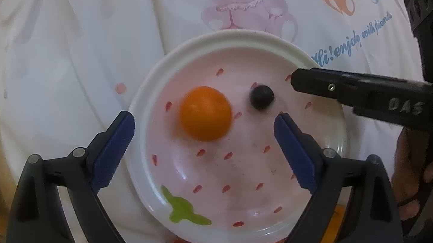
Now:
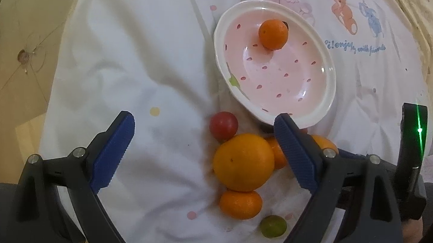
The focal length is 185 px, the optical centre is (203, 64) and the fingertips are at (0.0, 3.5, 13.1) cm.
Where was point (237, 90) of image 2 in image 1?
[186, 223]
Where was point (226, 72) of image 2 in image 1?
[161, 207]
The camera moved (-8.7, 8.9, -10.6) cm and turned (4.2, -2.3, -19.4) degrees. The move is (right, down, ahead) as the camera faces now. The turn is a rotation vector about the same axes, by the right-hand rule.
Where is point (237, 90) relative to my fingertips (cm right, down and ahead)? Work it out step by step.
In image 1: (186, 223)
Lens distortion: too large to triangulate
Estimated depth: about 19.7 cm
Right of the camera = (x - centre x) * depth / focal length = (237 - 203) * 19.7 / 185 = 3.6 cm
Down from the camera = (y - centre y) * depth / focal length = (90 - 64) * 19.7 / 185 = 2.8 cm
From the fingertips = (right, down, depth) - fingertips = (3.6, 2.8, 19.7) - (0.0, 3.5, 13.1) = (3.6, -0.7, 6.6) cm
Between the fingers? no
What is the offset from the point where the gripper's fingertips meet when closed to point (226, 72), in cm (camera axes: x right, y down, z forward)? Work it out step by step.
In image 1: (161, 207)
Lens distortion: too large to triangulate
Estimated depth: about 20.2 cm
Right of the camera = (x - centre x) * depth / focal length = (226 - 203) * 20.2 / 185 = 2.5 cm
Down from the camera = (y - centre y) * depth / focal length = (72 - 64) * 20.2 / 185 = 0.9 cm
From the fingertips = (right, down, depth) - fingertips = (2.5, 0.9, 20.2) - (0.0, 3.5, 13.1) = (2.5, -2.6, 7.1) cm
Between the fingers? no
